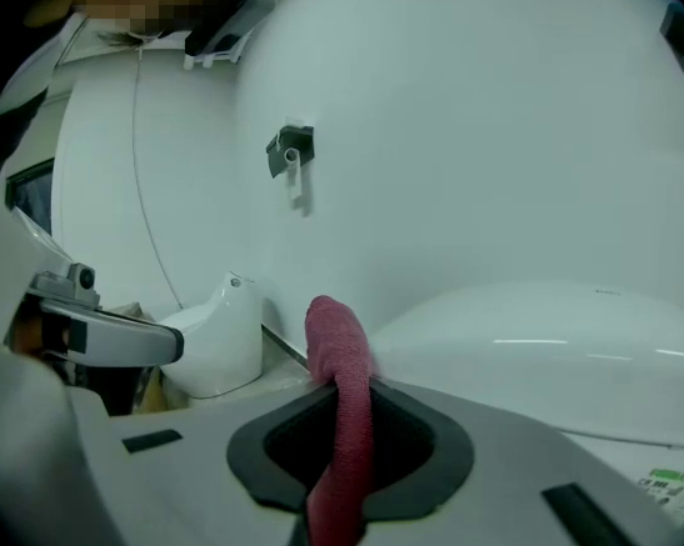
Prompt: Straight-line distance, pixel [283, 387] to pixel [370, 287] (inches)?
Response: 30

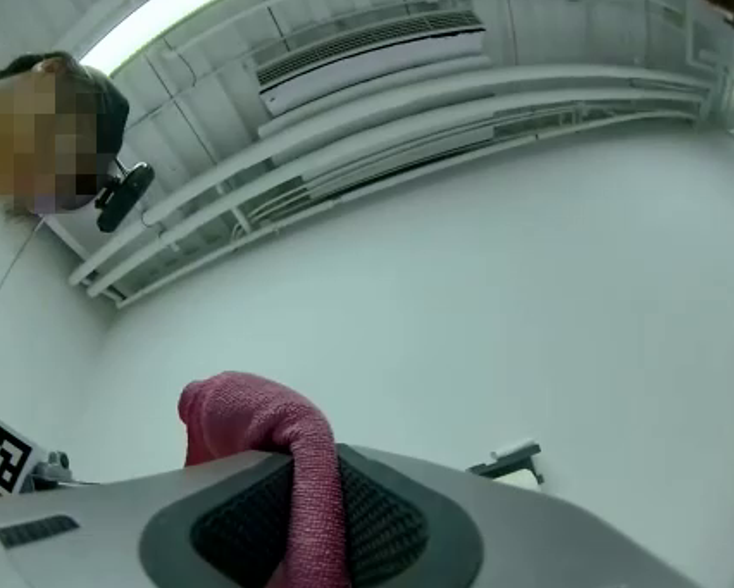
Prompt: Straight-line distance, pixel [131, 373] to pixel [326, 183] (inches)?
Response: 65

